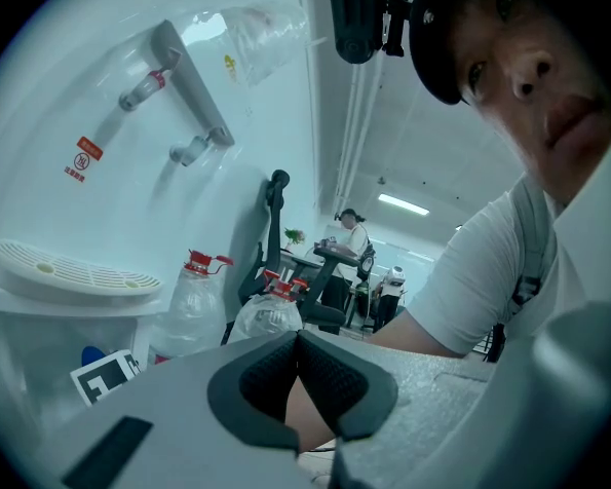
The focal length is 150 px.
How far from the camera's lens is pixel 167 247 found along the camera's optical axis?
0.201m

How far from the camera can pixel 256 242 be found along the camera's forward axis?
110.2cm

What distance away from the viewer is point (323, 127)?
1.949m

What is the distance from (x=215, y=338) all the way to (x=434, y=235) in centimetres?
540.1

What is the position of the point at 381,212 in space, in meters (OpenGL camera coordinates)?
(2.018, 0.869, -3.892)

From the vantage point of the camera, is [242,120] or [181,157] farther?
[242,120]

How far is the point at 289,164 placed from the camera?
1309 mm

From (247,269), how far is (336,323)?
2.293ft

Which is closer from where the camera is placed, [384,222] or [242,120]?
[242,120]

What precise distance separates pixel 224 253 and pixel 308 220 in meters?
2.180

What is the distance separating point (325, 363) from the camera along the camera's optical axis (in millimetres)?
71

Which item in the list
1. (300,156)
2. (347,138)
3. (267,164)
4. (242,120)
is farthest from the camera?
(347,138)

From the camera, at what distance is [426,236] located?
4023 mm

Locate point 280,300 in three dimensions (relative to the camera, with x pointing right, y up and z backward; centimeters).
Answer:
(-8.6, -19.6, -51.8)

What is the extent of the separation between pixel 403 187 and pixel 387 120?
1.577m

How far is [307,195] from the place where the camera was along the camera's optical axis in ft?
7.484

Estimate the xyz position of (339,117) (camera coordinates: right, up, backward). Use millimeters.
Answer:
(518, 1895, -1950)

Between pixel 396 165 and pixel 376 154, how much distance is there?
1.602ft

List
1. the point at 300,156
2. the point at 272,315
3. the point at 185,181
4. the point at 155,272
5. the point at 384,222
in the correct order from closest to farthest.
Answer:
the point at 155,272 < the point at 185,181 < the point at 272,315 < the point at 300,156 < the point at 384,222

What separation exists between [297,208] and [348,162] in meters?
1.535

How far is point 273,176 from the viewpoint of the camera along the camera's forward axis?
95.7cm

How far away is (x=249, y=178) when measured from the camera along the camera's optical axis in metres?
0.814

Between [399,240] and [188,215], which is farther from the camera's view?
[399,240]
